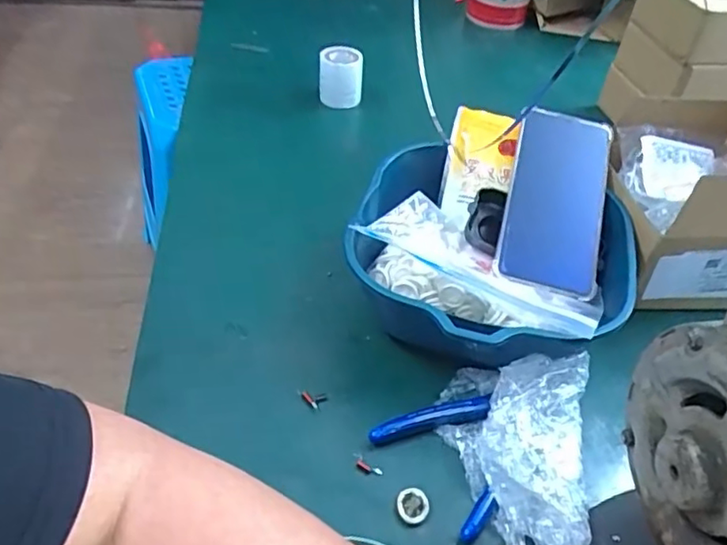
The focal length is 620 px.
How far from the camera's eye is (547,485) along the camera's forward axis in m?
0.351

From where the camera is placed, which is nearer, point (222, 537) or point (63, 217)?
point (222, 537)

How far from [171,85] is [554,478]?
1.178 m

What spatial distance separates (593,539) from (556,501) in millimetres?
32

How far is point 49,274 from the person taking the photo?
1.548 metres

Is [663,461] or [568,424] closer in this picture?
[663,461]

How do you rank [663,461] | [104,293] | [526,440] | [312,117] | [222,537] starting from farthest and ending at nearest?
[104,293], [312,117], [526,440], [663,461], [222,537]

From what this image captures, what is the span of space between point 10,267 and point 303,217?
1.126m

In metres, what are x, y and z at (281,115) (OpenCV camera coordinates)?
(-0.101, -0.193, 0.770)

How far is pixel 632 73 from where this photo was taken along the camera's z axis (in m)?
0.727

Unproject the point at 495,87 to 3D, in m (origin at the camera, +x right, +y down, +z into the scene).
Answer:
(0.198, -0.277, 0.921)

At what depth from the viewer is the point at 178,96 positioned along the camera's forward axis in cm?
127.5

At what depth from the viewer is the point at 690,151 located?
1.667ft

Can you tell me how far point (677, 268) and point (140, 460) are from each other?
39.7cm

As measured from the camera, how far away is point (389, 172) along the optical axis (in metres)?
0.527

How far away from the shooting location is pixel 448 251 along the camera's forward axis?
49.1cm

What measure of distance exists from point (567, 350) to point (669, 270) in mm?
124

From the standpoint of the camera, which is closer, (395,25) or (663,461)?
(663,461)

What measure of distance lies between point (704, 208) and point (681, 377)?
0.195m

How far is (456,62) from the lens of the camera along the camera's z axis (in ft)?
2.802

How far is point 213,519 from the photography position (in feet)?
0.802

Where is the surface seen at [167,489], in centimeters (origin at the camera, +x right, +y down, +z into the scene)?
(-7.9, 8.7, 25.4)

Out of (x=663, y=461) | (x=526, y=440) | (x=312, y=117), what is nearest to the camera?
(x=663, y=461)
